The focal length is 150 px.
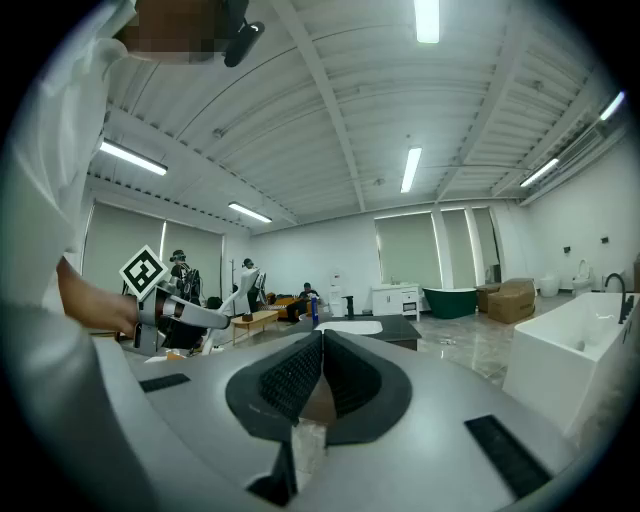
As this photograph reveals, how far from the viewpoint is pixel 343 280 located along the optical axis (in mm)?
3919

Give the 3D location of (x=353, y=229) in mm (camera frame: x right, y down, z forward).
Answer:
(829, -731, 4006)

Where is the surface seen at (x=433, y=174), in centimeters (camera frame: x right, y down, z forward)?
(224.1, -166.4, 243.7)

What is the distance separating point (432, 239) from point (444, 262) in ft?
2.175

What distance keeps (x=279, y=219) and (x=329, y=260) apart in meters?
1.989

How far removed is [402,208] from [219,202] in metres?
4.593

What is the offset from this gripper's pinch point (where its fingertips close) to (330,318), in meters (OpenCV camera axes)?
(0.072, 0.480, 1.135)

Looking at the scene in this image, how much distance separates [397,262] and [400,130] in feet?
9.514

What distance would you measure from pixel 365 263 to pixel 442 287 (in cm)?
210.1

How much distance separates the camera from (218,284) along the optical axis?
3938 mm

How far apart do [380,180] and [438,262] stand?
2661 mm

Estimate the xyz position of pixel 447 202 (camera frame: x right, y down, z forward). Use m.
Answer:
(3.382, -1.469, 3.290)

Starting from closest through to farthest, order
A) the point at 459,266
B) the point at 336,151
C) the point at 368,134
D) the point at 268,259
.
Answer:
the point at 368,134 < the point at 336,151 < the point at 459,266 < the point at 268,259

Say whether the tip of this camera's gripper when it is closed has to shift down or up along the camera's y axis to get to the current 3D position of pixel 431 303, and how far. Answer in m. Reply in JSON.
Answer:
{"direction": "down", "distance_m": 0.954}

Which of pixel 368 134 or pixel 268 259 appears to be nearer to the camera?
pixel 368 134

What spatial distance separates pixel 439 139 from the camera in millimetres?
1579

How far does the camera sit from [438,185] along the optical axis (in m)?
2.811

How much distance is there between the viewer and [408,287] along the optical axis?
293.4 cm

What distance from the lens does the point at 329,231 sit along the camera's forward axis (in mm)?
4194

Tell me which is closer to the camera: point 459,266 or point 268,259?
point 459,266

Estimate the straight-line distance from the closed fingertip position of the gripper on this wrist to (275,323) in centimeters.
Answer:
387.2

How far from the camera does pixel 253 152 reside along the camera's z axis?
71.42 inches

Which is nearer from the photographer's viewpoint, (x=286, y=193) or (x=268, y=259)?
(x=286, y=193)

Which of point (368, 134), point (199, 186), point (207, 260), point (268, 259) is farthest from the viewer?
point (268, 259)

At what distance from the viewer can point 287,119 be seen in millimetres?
1379

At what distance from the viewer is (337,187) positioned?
9.742ft

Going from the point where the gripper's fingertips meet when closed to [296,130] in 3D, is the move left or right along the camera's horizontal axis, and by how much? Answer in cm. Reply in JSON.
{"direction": "left", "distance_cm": 32.4}
